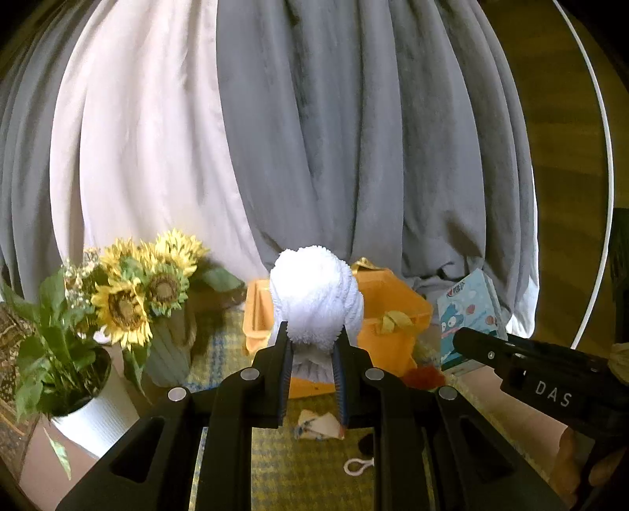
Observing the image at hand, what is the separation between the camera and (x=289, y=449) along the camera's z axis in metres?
0.262

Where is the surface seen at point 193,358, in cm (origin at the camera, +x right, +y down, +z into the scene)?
(-23.6, 18.2, 41.5)

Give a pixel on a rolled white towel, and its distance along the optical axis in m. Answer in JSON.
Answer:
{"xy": [317, 296], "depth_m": 0.112}

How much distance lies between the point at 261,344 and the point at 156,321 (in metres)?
0.166

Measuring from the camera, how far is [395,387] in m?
0.066

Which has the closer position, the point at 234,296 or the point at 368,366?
the point at 368,366

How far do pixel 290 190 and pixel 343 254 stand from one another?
17.9cm

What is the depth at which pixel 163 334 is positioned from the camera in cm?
31.4

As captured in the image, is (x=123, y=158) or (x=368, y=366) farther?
(x=123, y=158)

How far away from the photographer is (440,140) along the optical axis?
394 mm

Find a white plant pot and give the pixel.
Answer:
(91, 417)

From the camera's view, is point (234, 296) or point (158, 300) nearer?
point (158, 300)

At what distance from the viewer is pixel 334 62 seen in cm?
33.7

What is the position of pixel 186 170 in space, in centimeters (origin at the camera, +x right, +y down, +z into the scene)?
(-23.3, -18.1, 38.1)

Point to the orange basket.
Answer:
(393, 311)

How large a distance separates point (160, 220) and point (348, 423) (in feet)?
1.625

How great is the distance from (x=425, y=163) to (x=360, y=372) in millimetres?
502

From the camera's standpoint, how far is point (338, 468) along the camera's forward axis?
0.758ft

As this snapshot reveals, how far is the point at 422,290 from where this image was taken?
572mm

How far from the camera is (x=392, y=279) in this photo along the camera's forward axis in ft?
1.541

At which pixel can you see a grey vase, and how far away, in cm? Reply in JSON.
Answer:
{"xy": [168, 352], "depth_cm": 33.2}
